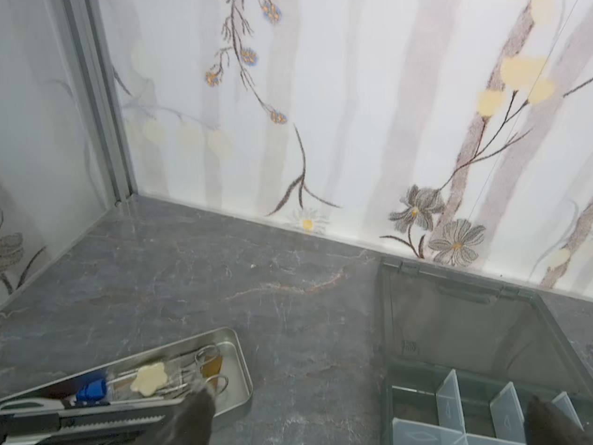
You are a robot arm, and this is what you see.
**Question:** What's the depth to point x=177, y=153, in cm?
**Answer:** 56.9 cm.

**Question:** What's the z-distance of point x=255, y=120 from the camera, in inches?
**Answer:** 20.1 in.

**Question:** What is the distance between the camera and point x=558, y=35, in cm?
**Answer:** 35.1 cm.

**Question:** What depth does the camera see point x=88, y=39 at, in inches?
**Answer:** 18.7 in.

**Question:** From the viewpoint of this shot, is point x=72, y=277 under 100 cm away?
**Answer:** Yes.

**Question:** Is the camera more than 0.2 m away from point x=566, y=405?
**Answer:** Yes.

